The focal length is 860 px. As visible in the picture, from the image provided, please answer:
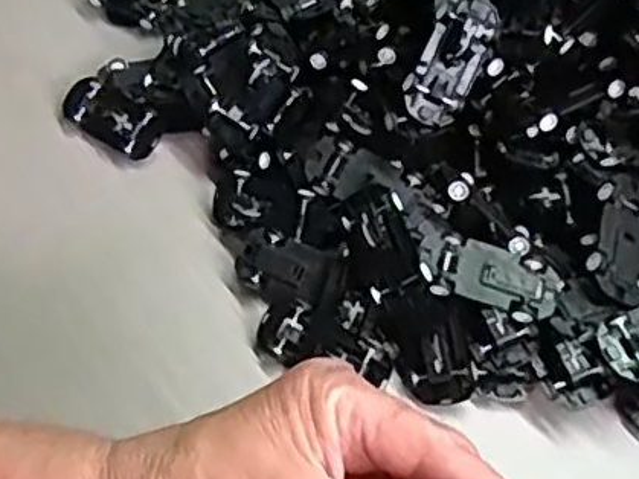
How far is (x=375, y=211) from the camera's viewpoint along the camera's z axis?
1.371ft

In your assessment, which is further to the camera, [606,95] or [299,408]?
[606,95]

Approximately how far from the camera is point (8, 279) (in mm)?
457

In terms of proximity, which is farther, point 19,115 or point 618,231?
point 19,115

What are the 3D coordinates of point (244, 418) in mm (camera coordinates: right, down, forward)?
(-24, 56, 274)

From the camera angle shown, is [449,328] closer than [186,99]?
Yes

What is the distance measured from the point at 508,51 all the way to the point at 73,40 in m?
0.26

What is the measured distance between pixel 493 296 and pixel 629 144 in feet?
0.38

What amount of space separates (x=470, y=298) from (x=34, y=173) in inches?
9.88

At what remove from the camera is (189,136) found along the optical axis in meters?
0.49

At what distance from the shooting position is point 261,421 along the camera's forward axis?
0.27 meters

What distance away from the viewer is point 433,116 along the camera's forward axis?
425 mm

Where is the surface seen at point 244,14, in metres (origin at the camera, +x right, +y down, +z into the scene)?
(-0.042, -0.127, 0.473)

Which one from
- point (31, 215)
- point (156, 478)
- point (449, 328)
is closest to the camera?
point (156, 478)

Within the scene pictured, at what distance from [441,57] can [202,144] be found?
0.15 metres

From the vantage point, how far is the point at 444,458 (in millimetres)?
267

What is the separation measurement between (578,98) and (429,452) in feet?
0.80

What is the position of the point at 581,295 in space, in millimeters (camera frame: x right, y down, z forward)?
(121, 25, 419)

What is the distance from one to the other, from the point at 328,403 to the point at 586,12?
25.8 cm

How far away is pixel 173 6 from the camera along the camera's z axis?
1.717 ft

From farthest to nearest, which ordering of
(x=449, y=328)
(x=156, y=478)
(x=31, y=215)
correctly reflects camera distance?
(x=31, y=215), (x=449, y=328), (x=156, y=478)

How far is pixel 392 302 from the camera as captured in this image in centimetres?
41.4

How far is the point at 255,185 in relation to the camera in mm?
456
